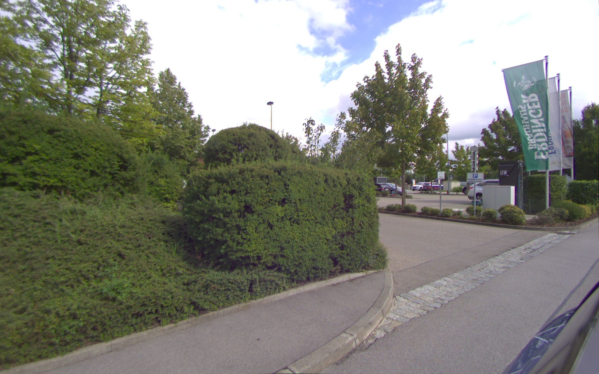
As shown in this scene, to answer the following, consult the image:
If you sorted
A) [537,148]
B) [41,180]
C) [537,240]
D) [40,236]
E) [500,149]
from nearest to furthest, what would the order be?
[40,236] → [41,180] → [537,240] → [537,148] → [500,149]

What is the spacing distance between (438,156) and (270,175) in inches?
1715

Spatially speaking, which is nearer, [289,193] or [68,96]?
[289,193]

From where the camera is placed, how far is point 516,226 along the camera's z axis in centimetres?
1054

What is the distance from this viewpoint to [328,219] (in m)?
4.71

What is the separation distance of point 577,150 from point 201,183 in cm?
2367

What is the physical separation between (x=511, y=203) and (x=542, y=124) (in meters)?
4.25

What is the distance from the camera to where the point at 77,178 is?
13.0 feet

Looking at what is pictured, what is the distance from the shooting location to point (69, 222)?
313cm

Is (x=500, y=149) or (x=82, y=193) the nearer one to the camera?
(x=82, y=193)

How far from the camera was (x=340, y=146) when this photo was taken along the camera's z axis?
621cm

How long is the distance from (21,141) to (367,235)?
758cm

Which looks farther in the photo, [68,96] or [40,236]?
[68,96]

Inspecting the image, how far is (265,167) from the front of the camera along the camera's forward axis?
373 cm

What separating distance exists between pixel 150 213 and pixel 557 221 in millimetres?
13435

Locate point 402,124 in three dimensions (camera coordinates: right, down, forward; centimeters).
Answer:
(512, -272, 1480)

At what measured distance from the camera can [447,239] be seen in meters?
8.10

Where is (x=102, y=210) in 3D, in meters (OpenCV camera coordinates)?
(-2.35, 0.32, 3.77)

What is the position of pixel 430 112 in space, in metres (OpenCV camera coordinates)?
(7.03, -3.51, 16.06)

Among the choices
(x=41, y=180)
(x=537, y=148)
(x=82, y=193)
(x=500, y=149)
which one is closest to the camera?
(x=41, y=180)

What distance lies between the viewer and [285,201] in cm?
381

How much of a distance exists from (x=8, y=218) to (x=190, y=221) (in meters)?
1.66

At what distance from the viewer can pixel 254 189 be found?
348cm
